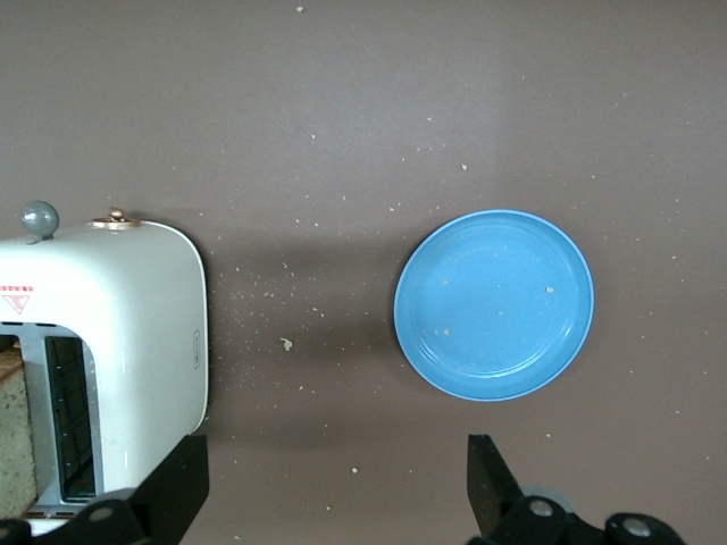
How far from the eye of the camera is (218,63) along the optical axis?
0.404m

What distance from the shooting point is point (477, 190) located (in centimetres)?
43.4

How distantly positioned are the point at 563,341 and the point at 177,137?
43.5 cm

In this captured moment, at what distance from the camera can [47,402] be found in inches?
11.96

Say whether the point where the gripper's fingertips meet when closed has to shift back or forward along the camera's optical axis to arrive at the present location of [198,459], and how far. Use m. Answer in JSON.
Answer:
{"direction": "back", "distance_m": 0.021}

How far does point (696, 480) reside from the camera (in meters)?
0.512

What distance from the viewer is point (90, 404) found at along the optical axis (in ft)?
0.982

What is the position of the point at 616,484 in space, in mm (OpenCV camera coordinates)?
(291, 242, 511)

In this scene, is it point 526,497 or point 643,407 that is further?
point 643,407

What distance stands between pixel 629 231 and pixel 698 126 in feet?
0.379

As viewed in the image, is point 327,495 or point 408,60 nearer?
point 408,60

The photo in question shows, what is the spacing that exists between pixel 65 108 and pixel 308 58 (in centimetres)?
23.3

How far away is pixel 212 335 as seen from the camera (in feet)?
1.508

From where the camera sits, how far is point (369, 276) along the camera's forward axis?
451 millimetres

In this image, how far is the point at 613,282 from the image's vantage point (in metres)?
0.458

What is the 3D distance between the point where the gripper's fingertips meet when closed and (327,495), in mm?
391

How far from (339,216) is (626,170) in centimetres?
28.9

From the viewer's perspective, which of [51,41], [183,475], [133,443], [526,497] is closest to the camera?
[526,497]

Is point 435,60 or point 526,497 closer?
point 526,497

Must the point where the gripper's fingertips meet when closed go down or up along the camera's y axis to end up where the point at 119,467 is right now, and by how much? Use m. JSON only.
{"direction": "down", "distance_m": 0.073}

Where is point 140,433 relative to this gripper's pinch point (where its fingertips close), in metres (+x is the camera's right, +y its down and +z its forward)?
(-0.155, 0.051, 0.154)

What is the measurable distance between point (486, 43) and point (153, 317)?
1.231ft

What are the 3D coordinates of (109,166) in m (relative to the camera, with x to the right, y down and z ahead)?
(-0.248, -0.107, 0.421)

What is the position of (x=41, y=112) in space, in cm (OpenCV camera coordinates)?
(-30.6, -15.4, 40.9)

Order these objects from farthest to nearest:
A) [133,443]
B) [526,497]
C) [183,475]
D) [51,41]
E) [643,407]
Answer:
[643,407], [51,41], [133,443], [183,475], [526,497]

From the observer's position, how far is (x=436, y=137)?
423mm

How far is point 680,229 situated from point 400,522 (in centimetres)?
44.6
